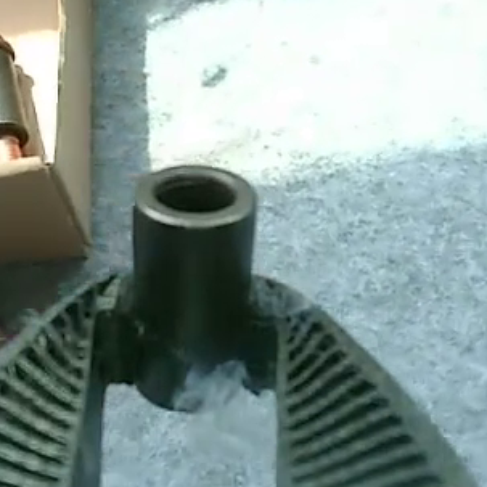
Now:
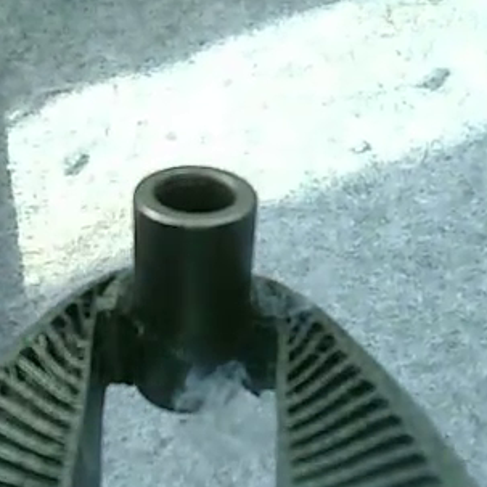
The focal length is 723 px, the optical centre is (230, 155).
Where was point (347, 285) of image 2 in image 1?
[485, 242]
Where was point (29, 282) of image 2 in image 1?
hidden
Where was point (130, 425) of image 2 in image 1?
hidden
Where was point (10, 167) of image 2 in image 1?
[146, 71]
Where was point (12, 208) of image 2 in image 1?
[144, 112]
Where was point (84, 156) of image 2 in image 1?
[222, 70]
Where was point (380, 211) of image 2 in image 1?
out of view
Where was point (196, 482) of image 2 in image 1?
hidden
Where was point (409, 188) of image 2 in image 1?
out of view
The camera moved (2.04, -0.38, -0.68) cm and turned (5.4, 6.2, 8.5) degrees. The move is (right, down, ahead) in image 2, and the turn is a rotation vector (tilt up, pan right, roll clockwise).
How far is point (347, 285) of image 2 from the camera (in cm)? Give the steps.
In image 1: (485, 242)
Lens distortion: small
With the camera's turn undone = (485, 242) rotated by (-5.4, -6.2, -8.5) degrees = (418, 275)
Parallax in x = 418 − 347 = 71 px
Pixels from centre = 418 − 230 = 188 px
Depth = (focal length × move right − pixels from centre × move ahead) / parallax = (723 × 2.04 − 188 × (-0.68)) / 71 = (1474.92 − (-127.84)) / 71 = 1602.76 / 71 = 22.6 cm
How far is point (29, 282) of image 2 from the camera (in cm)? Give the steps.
In image 1: hidden, so can't triangulate
Depth by eye ≈ 23.9 cm
